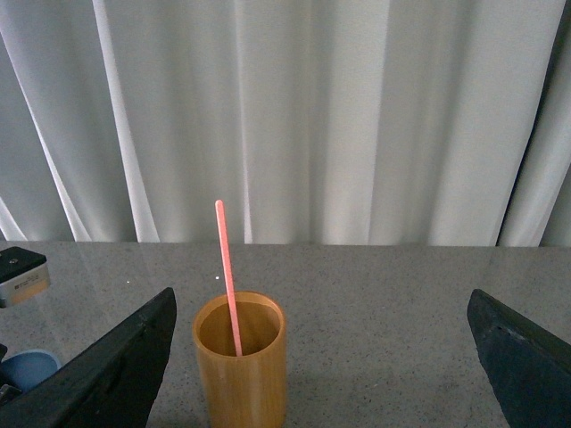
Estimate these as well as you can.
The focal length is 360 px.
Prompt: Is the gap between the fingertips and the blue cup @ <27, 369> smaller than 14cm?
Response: Nope.

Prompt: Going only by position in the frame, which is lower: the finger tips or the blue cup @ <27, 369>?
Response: The blue cup @ <27, 369>.

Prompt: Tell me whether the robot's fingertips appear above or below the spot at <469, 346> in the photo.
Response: Above.

